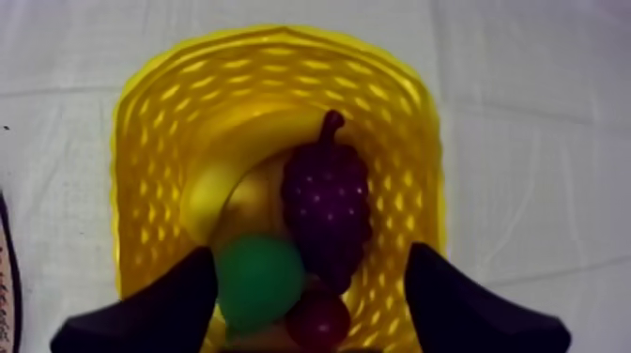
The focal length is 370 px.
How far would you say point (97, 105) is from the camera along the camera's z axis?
0.253 metres

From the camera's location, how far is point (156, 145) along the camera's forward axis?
19.2 cm

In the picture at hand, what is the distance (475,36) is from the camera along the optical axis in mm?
321

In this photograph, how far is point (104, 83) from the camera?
255 mm

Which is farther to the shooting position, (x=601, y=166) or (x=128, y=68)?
(x=601, y=166)

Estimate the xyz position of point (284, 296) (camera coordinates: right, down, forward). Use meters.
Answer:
(-0.025, 0.072, 0.214)

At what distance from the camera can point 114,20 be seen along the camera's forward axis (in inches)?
10.17

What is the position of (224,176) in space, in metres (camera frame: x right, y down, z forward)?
(-0.068, -0.001, 0.239)

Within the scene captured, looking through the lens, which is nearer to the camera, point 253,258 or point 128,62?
point 253,258

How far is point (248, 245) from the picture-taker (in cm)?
22.0

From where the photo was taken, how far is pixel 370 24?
0.301 m

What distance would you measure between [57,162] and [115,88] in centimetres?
7.9

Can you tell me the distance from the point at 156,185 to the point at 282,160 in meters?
0.095

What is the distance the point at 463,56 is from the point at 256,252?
10.05 inches

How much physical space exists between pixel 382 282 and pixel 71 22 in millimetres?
343

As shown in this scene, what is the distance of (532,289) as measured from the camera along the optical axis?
0.311 m

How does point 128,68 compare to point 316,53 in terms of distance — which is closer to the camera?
point 316,53

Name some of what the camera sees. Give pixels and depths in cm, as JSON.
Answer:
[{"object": "banana", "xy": [211, 188], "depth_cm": 23.7}, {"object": "pear", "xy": [257, 283], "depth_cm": 21.0}, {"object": "small red fruit", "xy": [317, 322], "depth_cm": 21.6}]
